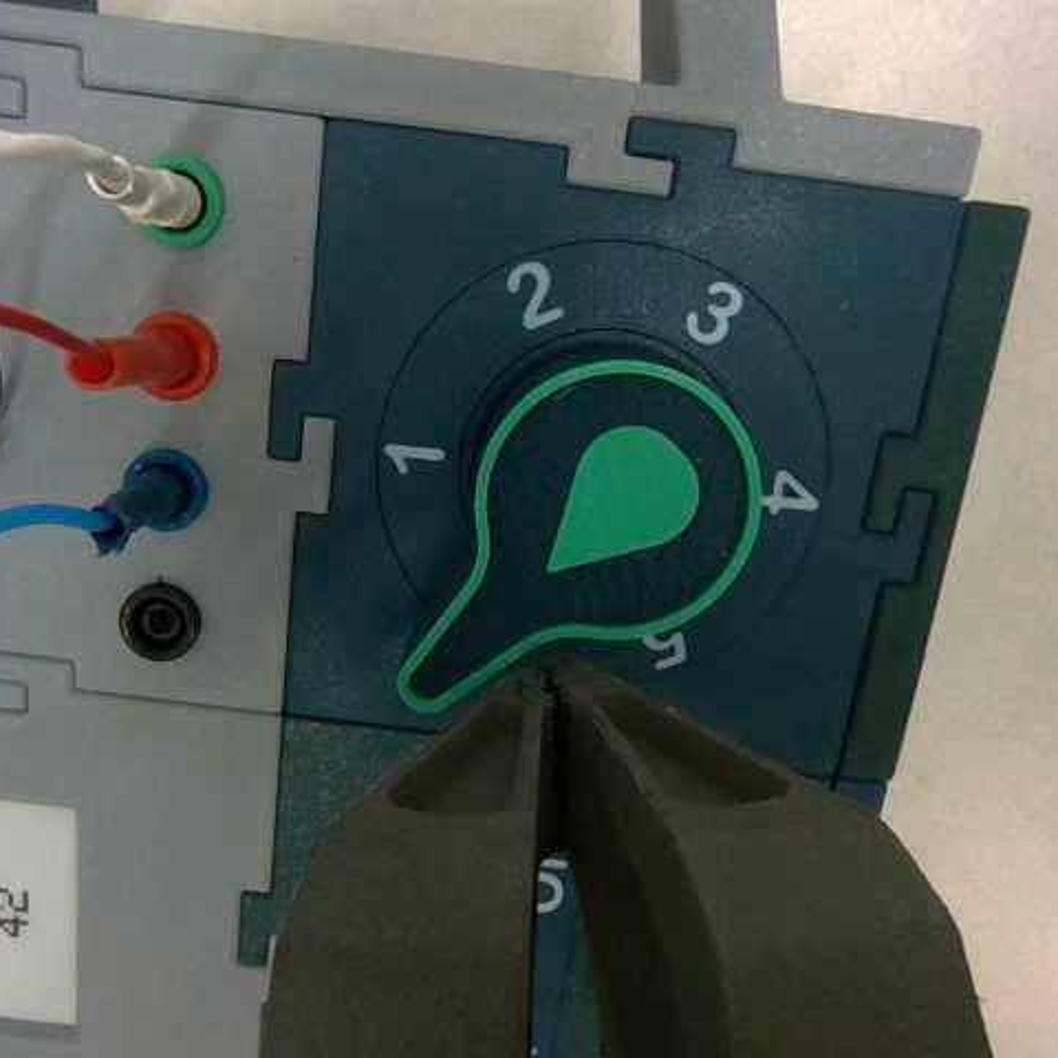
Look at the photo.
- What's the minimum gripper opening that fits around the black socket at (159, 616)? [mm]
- Somewhere near 13mm.
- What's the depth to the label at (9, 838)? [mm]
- Somewhere near 177mm.
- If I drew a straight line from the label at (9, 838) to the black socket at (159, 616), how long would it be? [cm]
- About 5.6cm apart.
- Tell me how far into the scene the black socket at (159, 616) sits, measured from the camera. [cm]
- The depth is 16.4cm.
